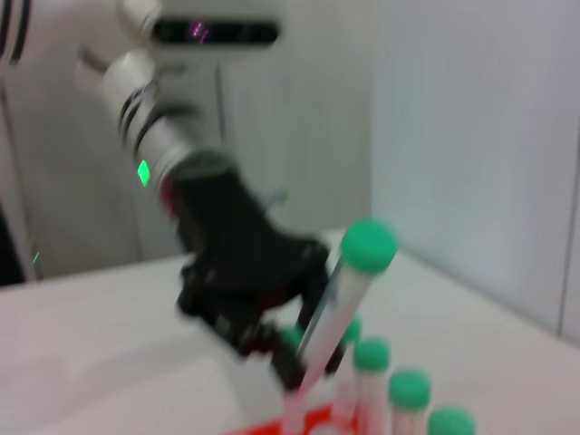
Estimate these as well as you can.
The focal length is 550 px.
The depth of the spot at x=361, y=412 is thirteen inches.
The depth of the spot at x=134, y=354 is twenty-three inches.
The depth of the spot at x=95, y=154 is seventy-nine inches.
